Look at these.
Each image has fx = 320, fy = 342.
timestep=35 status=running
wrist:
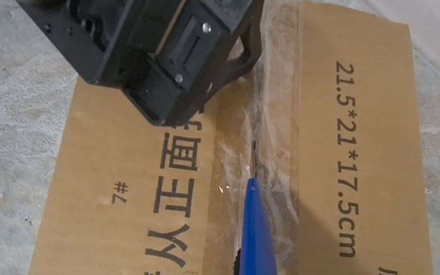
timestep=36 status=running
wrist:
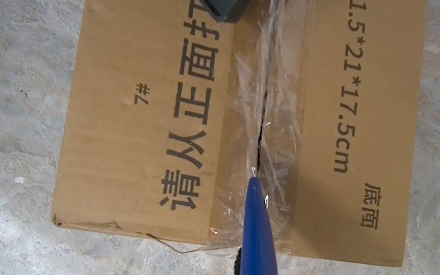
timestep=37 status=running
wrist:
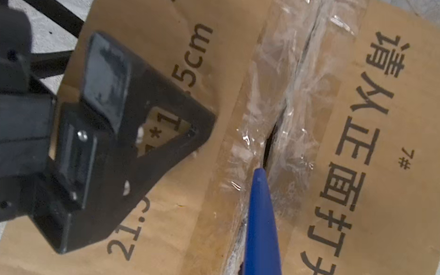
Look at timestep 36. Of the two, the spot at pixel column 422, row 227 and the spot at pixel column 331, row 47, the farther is the spot at pixel column 422, row 227.
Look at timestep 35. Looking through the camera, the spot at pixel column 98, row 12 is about 13 cm away.
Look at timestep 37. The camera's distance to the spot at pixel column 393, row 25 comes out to 17 cm.
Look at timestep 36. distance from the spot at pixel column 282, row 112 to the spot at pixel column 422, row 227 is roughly 33 cm
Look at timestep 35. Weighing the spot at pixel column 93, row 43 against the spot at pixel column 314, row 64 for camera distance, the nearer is the spot at pixel column 93, row 43.
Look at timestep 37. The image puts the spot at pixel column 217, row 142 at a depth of 17 cm.
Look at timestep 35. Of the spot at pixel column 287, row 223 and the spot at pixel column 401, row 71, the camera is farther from the spot at pixel column 401, row 71.
